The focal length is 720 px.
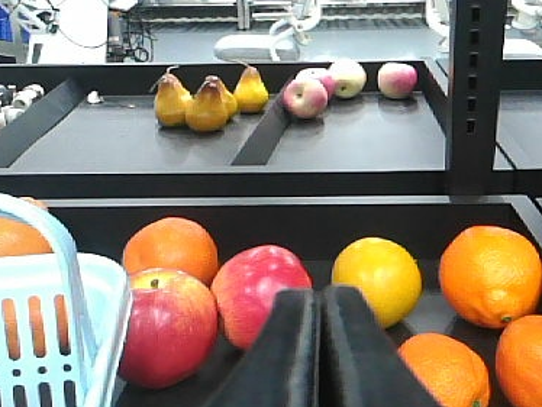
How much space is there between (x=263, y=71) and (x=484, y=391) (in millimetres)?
1103

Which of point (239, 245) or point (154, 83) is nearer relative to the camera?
point (239, 245)

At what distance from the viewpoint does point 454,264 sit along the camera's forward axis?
65.8 cm

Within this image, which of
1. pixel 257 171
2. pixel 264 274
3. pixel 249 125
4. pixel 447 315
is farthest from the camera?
pixel 249 125

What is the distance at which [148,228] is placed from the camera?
71.2 centimetres

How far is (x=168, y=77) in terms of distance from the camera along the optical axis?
4.430 ft

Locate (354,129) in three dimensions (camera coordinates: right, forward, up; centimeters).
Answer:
(14.9, 129.1, 13.2)

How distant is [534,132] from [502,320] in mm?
681

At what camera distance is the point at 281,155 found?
1.164 metres

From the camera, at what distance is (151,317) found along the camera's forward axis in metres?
0.573

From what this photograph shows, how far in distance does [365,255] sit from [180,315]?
17.7cm

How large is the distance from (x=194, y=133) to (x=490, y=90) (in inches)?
25.74

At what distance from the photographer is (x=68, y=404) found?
0.518 meters

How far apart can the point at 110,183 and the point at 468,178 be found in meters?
0.435

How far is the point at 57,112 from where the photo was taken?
142.8cm

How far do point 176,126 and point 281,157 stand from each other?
0.277 m

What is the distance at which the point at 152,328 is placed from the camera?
570mm

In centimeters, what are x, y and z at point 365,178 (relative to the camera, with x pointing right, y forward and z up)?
(11.7, 89.0, 3.0)

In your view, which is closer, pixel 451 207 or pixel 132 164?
pixel 451 207

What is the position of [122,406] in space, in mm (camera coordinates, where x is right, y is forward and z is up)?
(-116, 589, -159)

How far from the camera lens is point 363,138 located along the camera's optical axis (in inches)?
48.53

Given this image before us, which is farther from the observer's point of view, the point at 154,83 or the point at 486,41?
the point at 154,83

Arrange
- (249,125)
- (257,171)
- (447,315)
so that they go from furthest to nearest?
(249,125)
(257,171)
(447,315)
